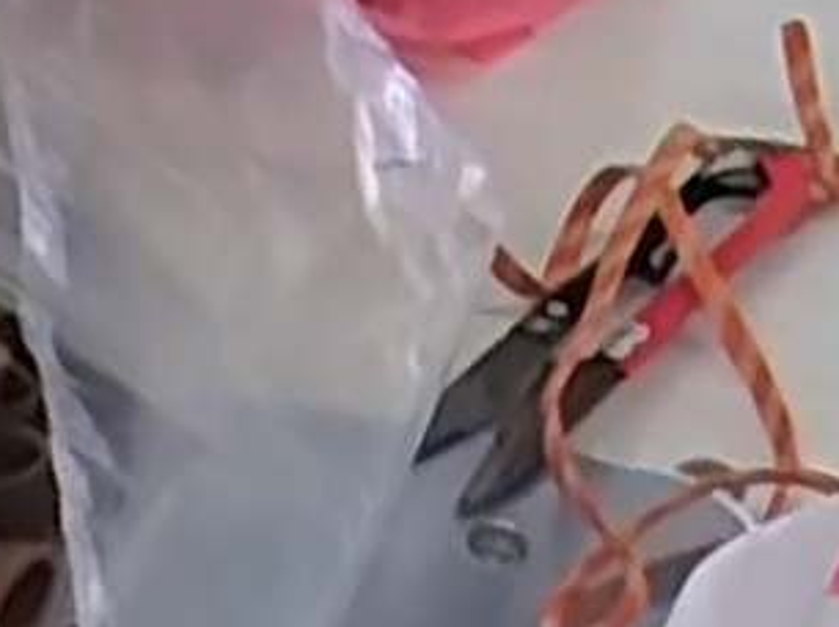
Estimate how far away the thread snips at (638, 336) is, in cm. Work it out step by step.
Opposite edges: (458, 505), (808, 161)
True size ≈ 8.2 cm
Size in the image = sqrt((808 - 458)^2 + (505 - 161)^2) = 491 px
Focal length ≈ 2200 px
Distance = focal length * true size / size in the image = 2200 * 8.2 / 491 = 36.7 cm
